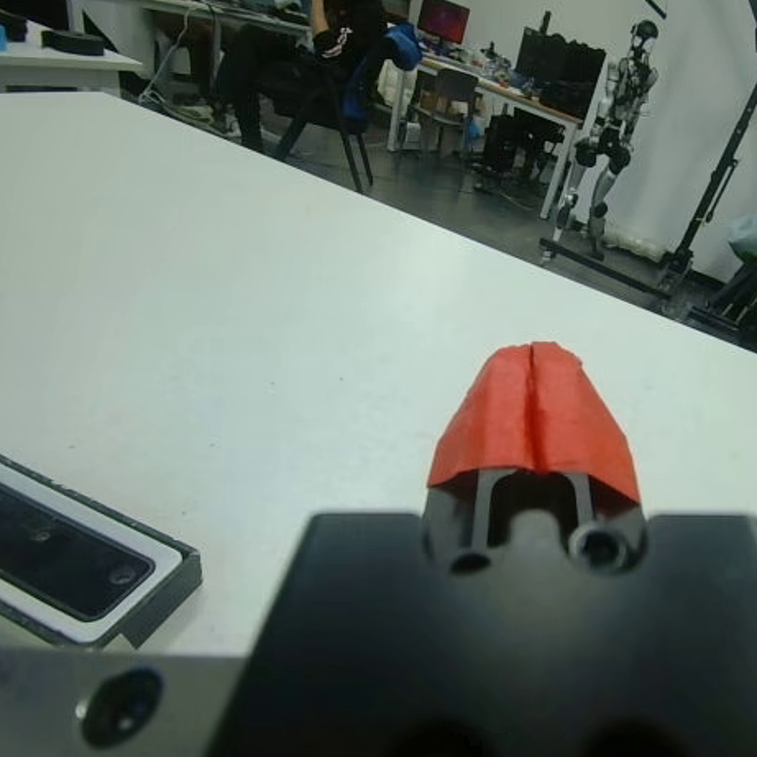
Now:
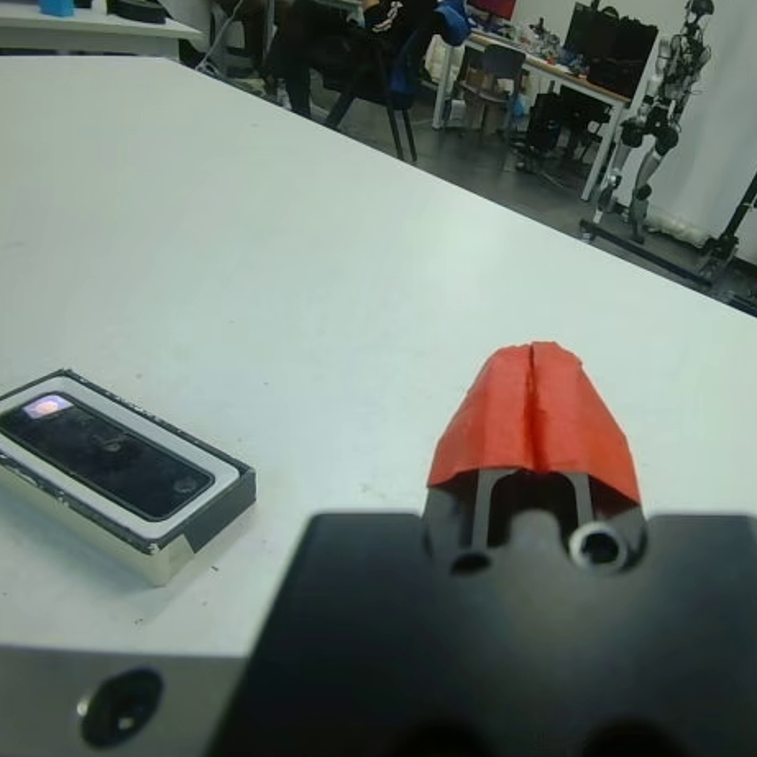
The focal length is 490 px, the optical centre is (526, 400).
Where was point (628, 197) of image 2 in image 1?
[585, 215]
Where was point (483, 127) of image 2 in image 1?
[439, 149]
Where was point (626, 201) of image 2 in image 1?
[584, 218]
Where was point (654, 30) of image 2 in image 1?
[602, 53]
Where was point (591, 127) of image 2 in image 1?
[547, 147]
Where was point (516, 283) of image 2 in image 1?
[478, 315]
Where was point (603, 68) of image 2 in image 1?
[554, 90]
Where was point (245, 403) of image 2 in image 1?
[190, 468]
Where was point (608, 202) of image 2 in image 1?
[566, 220]
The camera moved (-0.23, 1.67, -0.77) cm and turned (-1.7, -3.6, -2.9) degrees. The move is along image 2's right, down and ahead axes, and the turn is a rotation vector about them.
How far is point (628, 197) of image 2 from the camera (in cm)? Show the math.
In image 1: (585, 215)
Lens distortion: small
With the camera's turn undone = (585, 215) rotated by (1.7, 3.6, 2.9) degrees = (627, 200)
Shift in y = 200 - 197 = 3 px, too small to triangulate
Depth ≈ 288.9 cm
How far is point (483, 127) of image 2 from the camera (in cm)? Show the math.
In image 1: (439, 149)
Lens distortion: small
With the camera's turn undone = (439, 149) rotated by (1.7, 3.6, 2.9) degrees = (483, 129)
Shift in y = 129 - 127 = 2 px, too small to triangulate
Depth ≈ 349.0 cm
